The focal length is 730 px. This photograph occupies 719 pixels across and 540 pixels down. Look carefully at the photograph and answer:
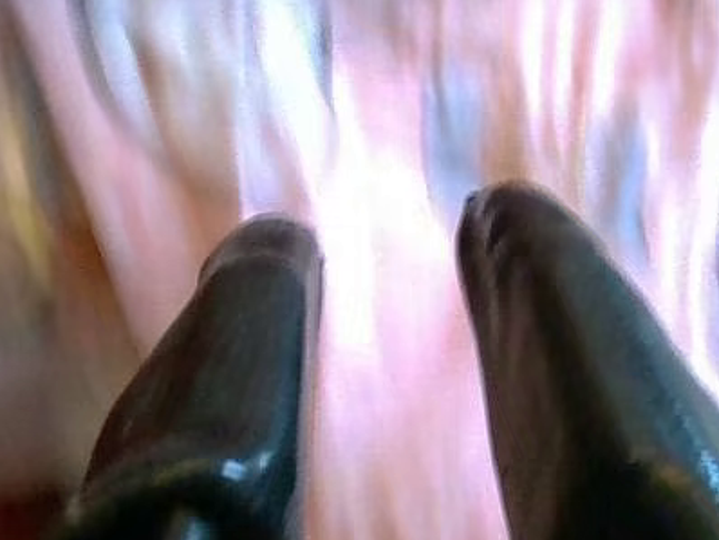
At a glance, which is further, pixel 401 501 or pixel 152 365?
pixel 401 501

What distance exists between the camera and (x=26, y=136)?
0.327 metres

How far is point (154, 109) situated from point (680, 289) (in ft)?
0.907

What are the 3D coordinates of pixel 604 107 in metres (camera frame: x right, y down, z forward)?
(0.141, -0.094, 0.416)

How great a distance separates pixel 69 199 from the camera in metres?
0.336

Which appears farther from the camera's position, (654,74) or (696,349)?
(654,74)

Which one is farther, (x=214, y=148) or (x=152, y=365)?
(x=214, y=148)

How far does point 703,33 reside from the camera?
1.453ft

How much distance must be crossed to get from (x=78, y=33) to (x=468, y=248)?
0.295 m

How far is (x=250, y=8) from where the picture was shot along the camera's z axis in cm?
36.4

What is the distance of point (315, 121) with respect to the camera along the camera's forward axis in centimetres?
36.4

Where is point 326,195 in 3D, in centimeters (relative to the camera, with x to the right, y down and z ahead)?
(-1.7, -3.5, 35.3)

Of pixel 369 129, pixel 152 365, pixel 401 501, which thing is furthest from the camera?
pixel 369 129

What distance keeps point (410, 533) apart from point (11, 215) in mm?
231

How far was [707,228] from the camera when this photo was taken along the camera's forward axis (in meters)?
0.389

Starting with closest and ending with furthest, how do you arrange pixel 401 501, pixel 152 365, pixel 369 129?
1. pixel 152 365
2. pixel 401 501
3. pixel 369 129

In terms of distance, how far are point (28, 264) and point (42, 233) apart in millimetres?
21

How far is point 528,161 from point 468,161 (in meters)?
0.034

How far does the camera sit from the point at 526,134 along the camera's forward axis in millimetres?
402

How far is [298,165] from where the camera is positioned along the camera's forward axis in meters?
0.352

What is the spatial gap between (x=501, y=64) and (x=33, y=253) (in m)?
0.273

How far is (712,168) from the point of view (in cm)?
40.6

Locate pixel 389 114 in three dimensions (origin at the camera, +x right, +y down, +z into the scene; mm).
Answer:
(15, -82, 387)
